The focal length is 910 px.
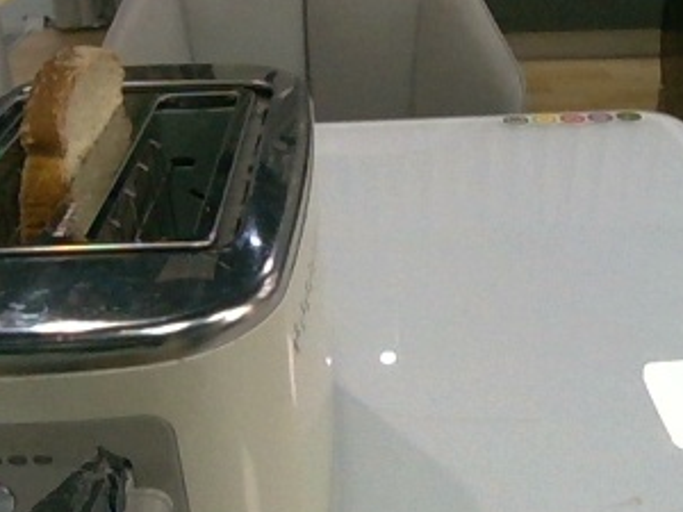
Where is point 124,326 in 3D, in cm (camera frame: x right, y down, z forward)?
(-6.0, 2.0, 25.4)

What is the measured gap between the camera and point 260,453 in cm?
28.8

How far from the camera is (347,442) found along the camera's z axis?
492 mm

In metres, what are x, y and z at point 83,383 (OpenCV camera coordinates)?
(-0.071, 0.035, 0.252)

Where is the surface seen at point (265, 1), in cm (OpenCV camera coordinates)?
(-8.7, -29.4, 105.1)

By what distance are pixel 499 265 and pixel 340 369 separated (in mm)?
163

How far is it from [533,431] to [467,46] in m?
0.599

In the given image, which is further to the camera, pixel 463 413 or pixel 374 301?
pixel 374 301

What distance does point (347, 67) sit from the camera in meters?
1.057

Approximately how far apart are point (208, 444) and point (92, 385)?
0.128 feet

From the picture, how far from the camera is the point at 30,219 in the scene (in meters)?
0.336

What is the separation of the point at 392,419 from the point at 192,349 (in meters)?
0.270

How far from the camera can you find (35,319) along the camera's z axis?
0.844 feet

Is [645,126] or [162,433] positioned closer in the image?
[162,433]

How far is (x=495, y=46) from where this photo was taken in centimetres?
98.9

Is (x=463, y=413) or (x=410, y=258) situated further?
(x=410, y=258)

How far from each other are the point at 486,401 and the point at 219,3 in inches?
26.70

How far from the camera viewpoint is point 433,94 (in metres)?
1.024

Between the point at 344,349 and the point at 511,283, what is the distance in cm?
13.5

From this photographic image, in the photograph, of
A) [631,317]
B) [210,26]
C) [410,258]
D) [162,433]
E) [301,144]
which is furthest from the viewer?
[210,26]

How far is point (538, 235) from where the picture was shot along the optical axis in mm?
681

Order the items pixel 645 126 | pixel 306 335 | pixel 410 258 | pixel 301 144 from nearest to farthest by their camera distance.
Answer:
pixel 306 335
pixel 301 144
pixel 410 258
pixel 645 126

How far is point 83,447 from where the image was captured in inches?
10.32
